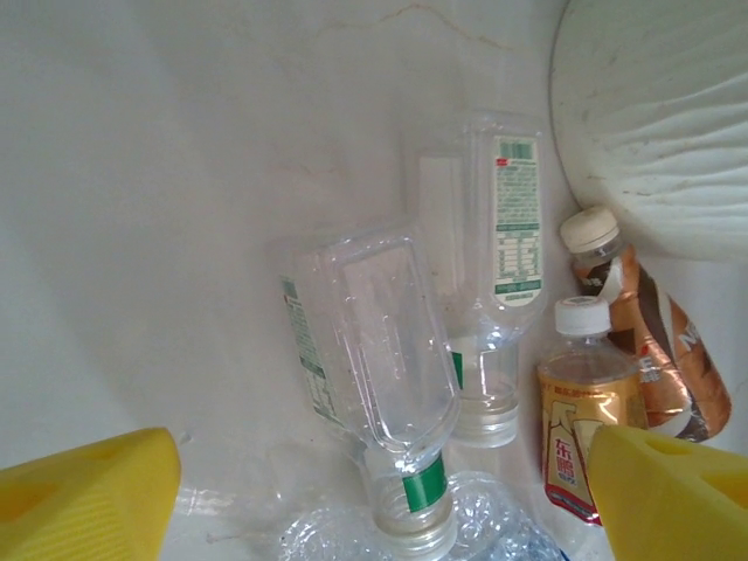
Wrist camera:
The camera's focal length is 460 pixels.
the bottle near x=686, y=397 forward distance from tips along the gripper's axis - 16 cm.
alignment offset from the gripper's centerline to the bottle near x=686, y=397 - Right by 19 cm, then down by 12 cm.
